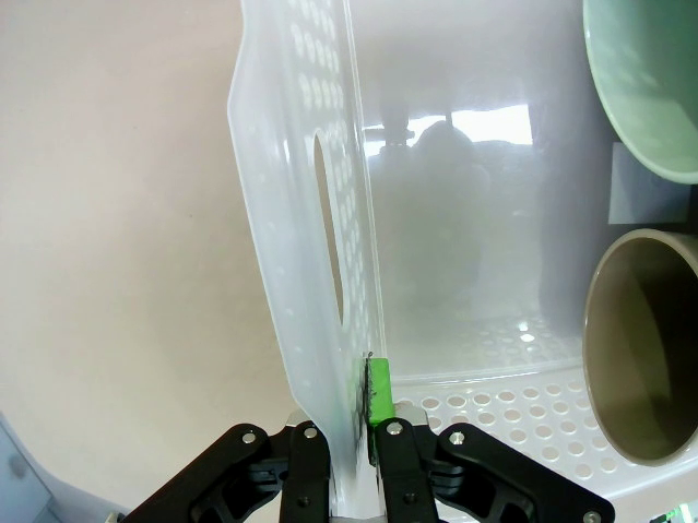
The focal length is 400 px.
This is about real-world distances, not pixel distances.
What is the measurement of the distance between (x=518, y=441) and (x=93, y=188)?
258 mm

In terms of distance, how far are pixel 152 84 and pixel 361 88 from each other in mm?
97

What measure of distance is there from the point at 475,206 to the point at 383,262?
1.93 inches

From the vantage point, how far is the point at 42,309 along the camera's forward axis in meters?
0.23

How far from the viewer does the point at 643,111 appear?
0.13 m

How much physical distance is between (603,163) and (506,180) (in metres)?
0.05

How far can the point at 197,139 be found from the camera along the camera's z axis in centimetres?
16.4

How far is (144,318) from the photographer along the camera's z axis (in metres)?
0.21

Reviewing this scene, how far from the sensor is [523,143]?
0.15 meters

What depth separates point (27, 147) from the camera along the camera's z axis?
0.18 meters

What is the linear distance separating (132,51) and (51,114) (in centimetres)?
6.9

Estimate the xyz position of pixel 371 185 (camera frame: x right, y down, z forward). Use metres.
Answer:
(0.010, -0.033, 0.169)

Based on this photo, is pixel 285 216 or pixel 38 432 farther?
pixel 38 432

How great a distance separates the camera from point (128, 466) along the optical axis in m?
0.28

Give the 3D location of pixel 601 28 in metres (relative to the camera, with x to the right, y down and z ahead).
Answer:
(0.112, -0.104, 0.128)

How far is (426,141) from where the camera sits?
158 mm

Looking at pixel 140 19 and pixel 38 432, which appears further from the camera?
pixel 38 432

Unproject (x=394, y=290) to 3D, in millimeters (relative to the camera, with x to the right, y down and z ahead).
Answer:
(22, 14, 187)

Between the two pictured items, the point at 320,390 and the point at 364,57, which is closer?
the point at 320,390

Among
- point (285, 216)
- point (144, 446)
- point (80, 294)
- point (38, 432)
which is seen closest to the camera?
point (285, 216)

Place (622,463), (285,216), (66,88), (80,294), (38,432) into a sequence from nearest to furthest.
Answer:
(285,216), (622,463), (66,88), (80,294), (38,432)

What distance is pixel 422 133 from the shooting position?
157 millimetres
